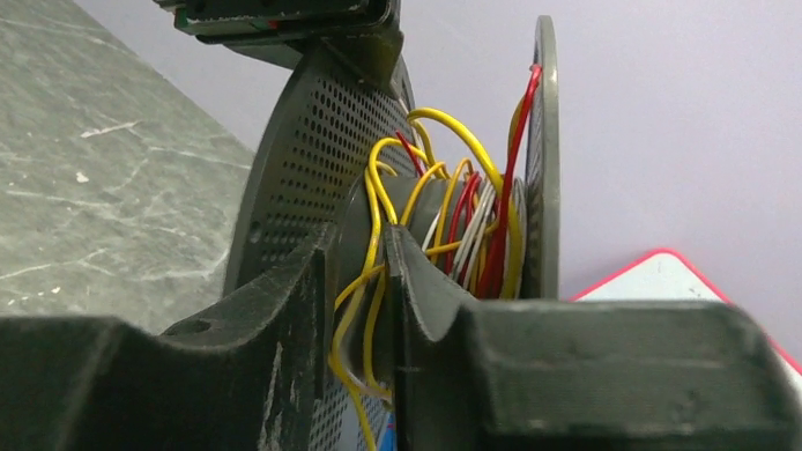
<question>am I lined up on the black perforated spool @ (334, 116) to within 32 mm
(Y/N)</question>
<answer>Y.</answer>
<question>From the tips of the fingers, how far forward along the approach axis is the black perforated spool @ (334, 116)? Answer in a sentence.</question>
<answer>The remaining forward travel before the fingers are even with the black perforated spool @ (334, 116) is 32 mm.</answer>
